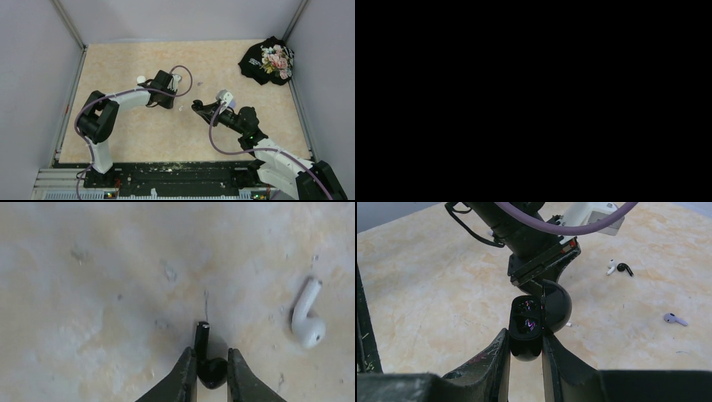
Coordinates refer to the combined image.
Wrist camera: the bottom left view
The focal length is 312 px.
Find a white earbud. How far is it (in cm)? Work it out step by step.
Location: (305, 317)
Edges: (304, 284), (309, 347)
Apparent span = √((309 - 304)² + (347 - 284)²) = 63 px
Physical span ≈ 3.0 cm
Depth = focal length × physical span / apparent span = 312 × 3.0 / 63 = 14.9 cm
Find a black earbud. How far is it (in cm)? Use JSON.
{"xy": [208, 364], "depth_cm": 15.1}
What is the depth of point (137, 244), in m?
0.134
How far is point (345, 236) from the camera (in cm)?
14.2
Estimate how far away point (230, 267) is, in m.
0.141
